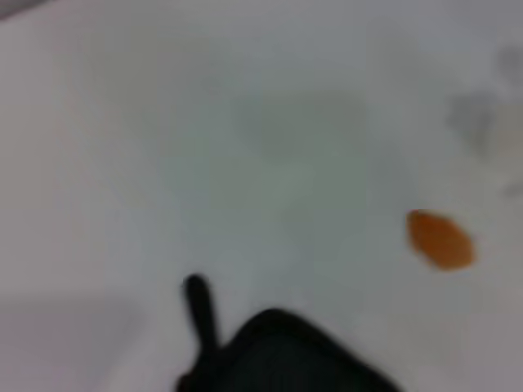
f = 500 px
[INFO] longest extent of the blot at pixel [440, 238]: 58 millimeters
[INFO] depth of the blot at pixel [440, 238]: 373 millimeters
